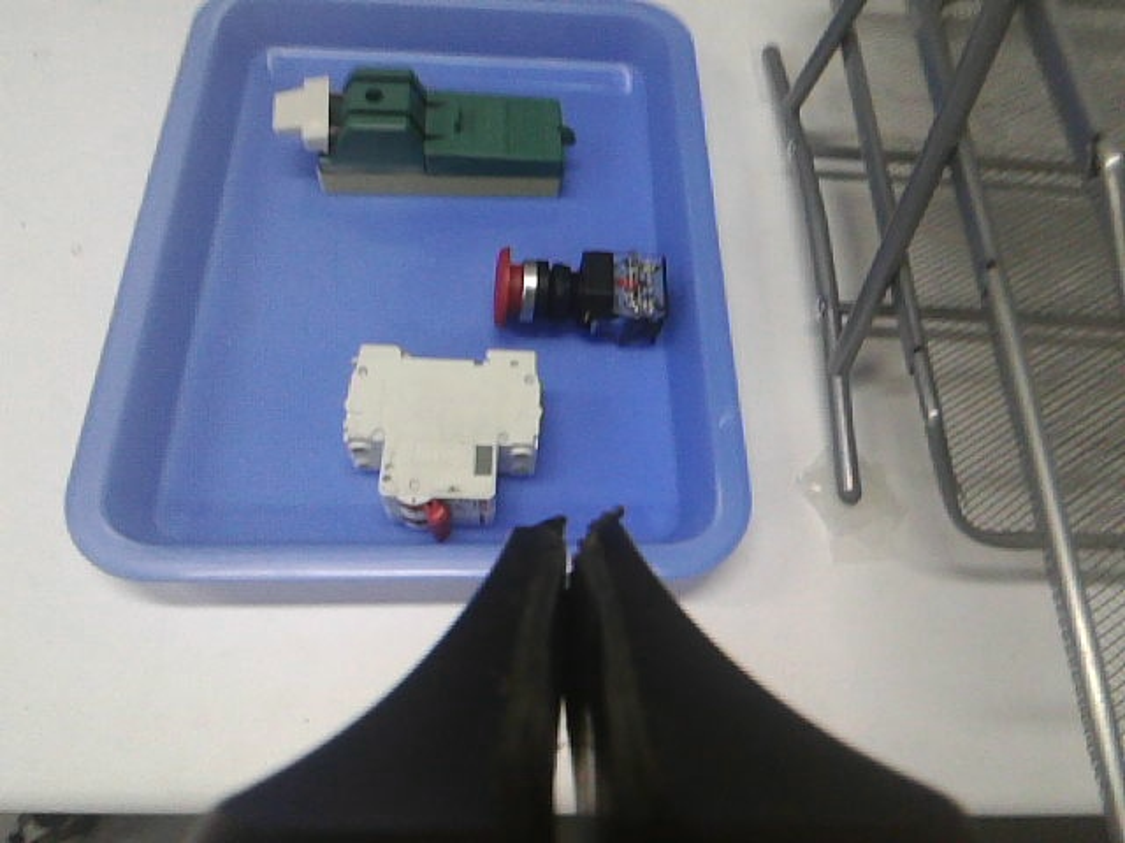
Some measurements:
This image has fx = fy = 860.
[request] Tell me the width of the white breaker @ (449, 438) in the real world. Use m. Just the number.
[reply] 0.075
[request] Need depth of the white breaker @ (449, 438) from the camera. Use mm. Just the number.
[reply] 334
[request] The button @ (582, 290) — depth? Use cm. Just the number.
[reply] 38.0
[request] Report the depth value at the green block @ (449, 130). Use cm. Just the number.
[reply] 41.1
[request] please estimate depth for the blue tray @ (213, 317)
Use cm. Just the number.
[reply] 38.0
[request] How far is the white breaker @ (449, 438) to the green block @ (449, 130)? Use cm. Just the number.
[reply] 16.1
